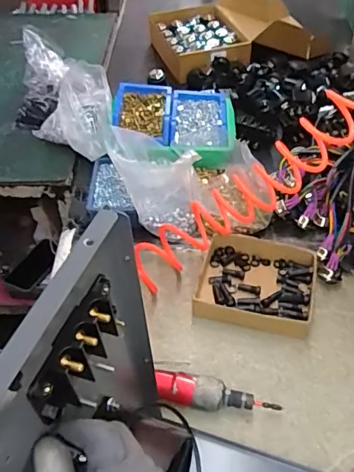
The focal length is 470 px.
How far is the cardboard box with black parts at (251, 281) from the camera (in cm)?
72.7
